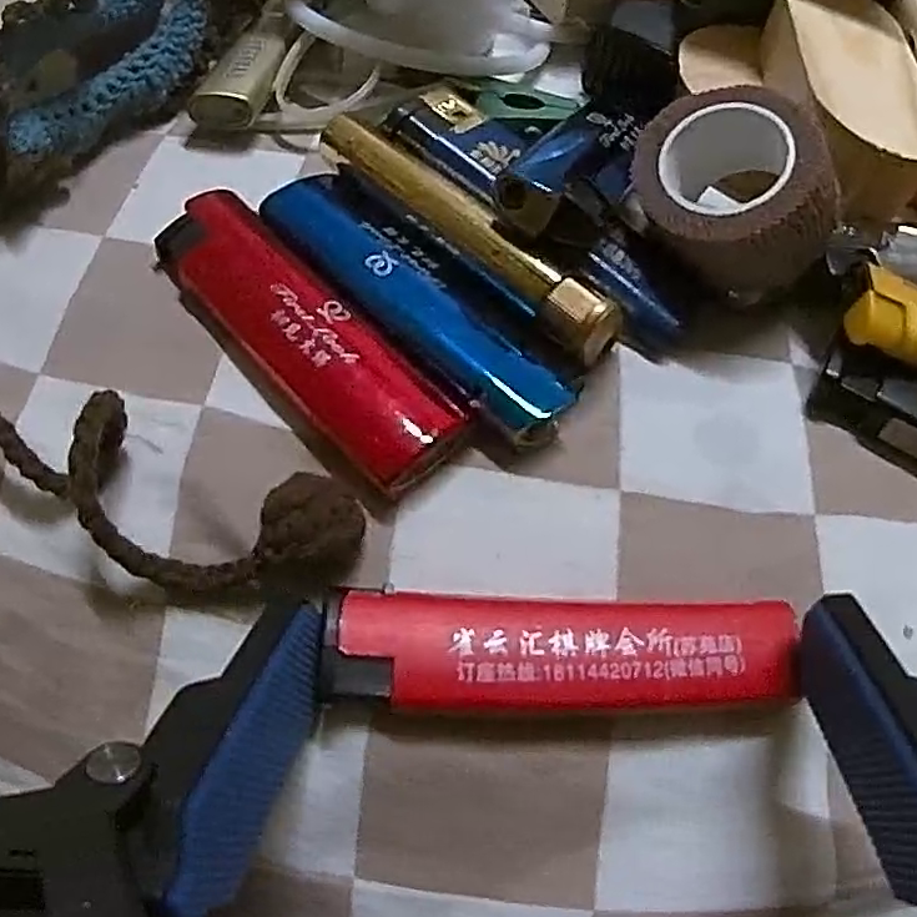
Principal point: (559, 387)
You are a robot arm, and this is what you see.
[request] where is the brown tape roll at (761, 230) relative to the camera? answer as x, y, z in inches, using x right, y down, z forward.
[reply] (1.6, -1.3, 5.6)
[request] so where's the red lighter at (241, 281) relative to the camera? x, y, z please, in inches, axes x right, y down, z forward.
[reply] (-2.4, -1.0, 5.5)
